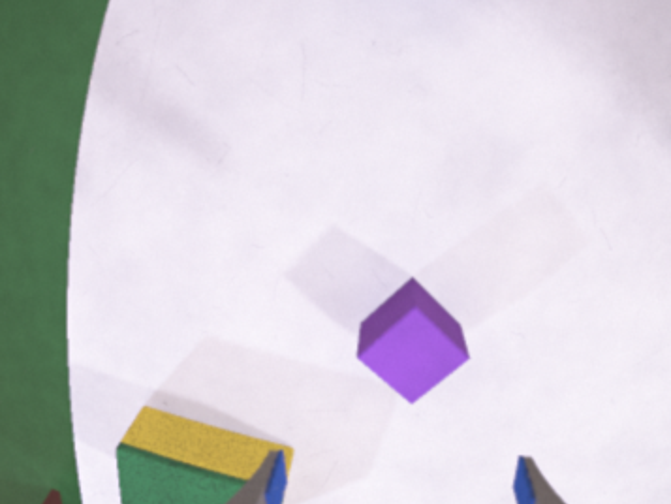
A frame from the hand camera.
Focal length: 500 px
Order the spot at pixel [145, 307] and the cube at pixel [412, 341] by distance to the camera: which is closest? the cube at pixel [412, 341]
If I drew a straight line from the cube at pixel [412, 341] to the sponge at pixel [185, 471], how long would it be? 0.14 m
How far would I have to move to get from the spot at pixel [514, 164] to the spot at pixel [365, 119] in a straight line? 0.07 m
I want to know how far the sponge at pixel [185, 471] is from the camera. 0.23 m
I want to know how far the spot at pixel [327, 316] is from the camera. 0.24 m
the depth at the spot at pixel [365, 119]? 0.21 m
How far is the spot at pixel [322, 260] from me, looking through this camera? 0.23 m
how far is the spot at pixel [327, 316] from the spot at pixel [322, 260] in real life 0.03 m
